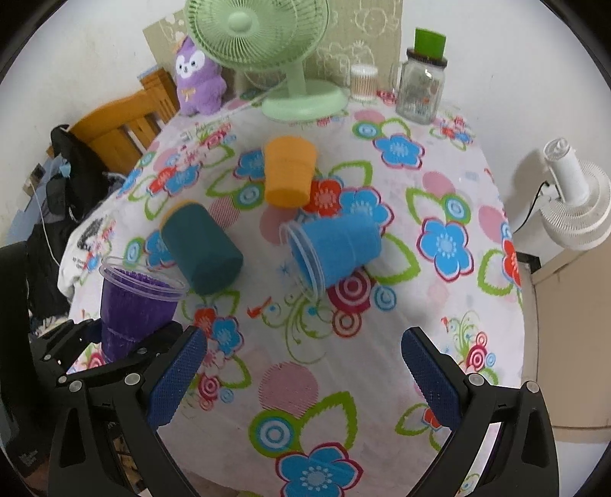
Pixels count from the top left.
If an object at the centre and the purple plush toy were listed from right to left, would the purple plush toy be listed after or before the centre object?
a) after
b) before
a
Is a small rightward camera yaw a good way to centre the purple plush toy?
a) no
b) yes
a
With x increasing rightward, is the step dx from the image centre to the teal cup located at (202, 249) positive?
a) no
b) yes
a
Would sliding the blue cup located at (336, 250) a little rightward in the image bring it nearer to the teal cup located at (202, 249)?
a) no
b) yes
a
